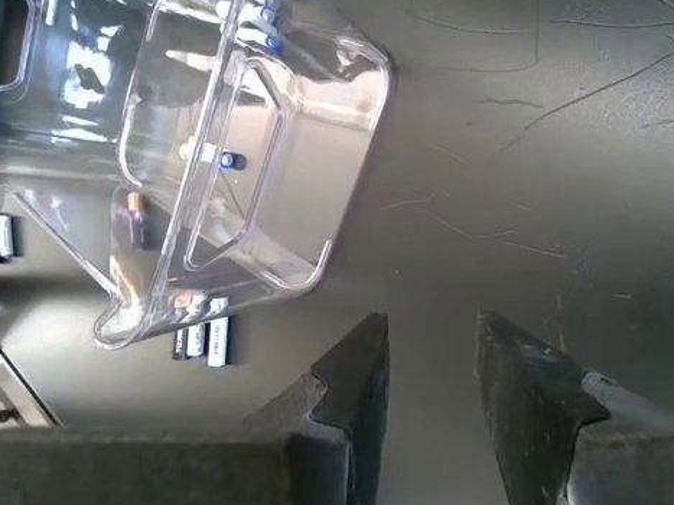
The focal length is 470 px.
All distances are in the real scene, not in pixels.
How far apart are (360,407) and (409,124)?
0.19 metres

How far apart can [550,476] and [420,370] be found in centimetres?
16.3

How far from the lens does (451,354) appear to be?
0.21 metres

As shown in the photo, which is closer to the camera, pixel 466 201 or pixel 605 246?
pixel 605 246

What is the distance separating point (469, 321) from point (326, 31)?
176mm

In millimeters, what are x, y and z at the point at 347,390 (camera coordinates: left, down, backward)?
(-2, 20, -69)

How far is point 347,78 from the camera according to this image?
25.1 cm

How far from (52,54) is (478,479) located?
37.8 cm

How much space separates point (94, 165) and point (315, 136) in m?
0.20

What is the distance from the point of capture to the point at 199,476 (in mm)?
38

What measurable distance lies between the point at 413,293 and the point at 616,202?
0.323 feet

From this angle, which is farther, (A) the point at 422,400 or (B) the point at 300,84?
(B) the point at 300,84

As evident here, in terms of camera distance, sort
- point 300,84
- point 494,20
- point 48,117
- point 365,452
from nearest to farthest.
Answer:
point 365,452
point 494,20
point 300,84
point 48,117

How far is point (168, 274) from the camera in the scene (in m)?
0.17

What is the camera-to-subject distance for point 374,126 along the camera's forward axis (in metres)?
0.24

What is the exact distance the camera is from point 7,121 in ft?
1.08

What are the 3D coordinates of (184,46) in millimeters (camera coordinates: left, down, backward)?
(105, -143, -337)

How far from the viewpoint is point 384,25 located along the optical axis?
238 mm

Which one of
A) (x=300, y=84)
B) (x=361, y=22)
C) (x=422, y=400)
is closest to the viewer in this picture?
(x=422, y=400)

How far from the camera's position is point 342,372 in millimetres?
75

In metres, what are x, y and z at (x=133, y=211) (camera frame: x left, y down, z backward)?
(0.151, -0.031, -0.367)

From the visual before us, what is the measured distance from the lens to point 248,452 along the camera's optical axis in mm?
37

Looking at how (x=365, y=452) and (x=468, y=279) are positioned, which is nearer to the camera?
(x=365, y=452)
